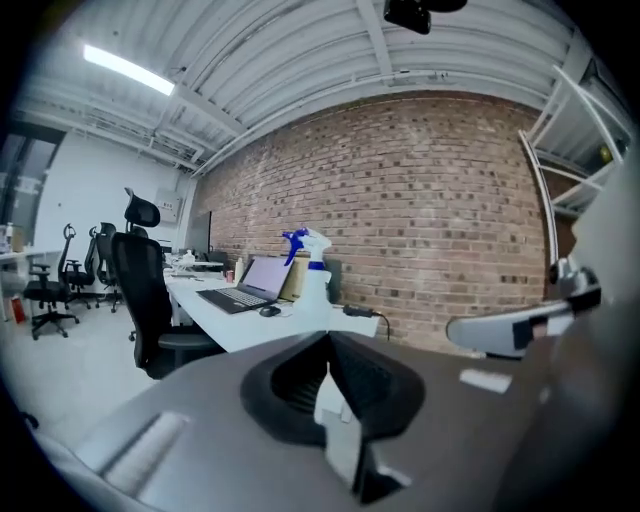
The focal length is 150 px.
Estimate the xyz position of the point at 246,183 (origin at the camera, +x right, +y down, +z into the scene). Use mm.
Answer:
(-832, -799, 1470)

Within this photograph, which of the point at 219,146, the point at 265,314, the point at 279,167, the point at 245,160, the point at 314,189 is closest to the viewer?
the point at 265,314

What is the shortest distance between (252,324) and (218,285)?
0.655 m

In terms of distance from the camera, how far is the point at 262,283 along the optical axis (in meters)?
0.783

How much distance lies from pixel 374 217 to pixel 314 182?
0.539 metres

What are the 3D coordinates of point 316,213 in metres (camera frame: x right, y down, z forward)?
(-0.039, -0.301, 1.047)

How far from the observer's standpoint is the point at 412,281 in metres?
0.750

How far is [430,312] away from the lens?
689mm

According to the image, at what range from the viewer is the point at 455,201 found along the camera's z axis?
0.671 metres

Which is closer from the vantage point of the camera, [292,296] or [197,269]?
[292,296]

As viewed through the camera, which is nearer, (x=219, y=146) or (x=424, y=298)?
(x=424, y=298)

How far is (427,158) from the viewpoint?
0.743 meters

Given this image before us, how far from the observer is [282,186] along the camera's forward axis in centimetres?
122.2

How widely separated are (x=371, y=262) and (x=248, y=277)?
0.736 m

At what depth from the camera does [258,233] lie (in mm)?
1291

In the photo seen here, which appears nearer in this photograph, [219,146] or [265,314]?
[265,314]

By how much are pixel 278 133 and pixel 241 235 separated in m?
1.189

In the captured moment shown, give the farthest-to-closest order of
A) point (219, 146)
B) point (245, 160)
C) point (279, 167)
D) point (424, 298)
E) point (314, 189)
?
point (219, 146) > point (245, 160) > point (279, 167) > point (314, 189) > point (424, 298)

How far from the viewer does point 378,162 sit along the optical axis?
882 mm

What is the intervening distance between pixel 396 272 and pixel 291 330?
2.094 ft

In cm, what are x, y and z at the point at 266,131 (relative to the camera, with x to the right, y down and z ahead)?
(-66.0, -148.2, 143.6)

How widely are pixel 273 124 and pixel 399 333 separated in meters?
2.248

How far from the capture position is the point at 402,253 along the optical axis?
2.584ft
